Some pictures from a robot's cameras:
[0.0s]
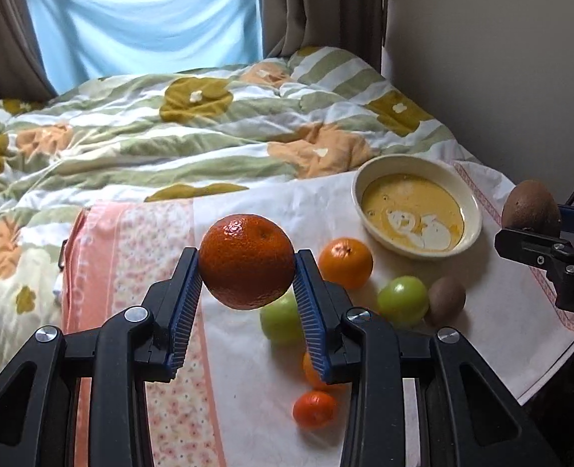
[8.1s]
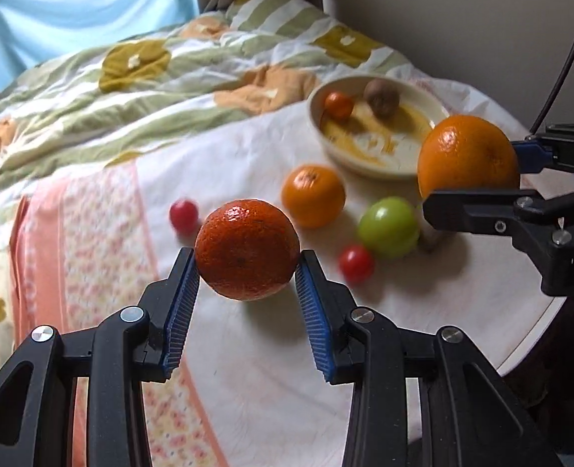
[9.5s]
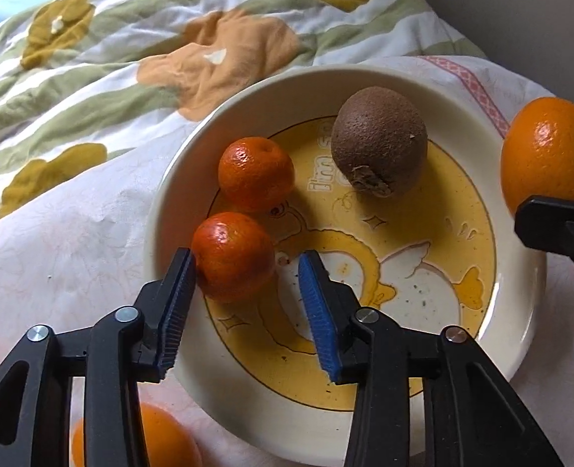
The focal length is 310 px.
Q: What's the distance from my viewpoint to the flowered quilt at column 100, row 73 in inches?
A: ~17 in
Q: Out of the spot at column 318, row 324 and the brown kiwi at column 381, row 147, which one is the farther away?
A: the brown kiwi at column 381, row 147
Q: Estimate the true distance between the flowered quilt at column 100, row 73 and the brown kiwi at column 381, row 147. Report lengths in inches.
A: ~22 in
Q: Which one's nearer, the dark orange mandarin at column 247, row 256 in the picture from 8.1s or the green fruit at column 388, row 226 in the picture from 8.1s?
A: the dark orange mandarin
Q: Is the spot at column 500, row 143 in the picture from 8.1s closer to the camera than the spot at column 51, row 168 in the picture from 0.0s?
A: yes
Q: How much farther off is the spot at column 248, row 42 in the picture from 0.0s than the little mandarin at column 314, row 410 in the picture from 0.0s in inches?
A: ~42 in
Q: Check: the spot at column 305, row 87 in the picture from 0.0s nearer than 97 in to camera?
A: yes
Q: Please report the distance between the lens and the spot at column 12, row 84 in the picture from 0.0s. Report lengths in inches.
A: ~35 in
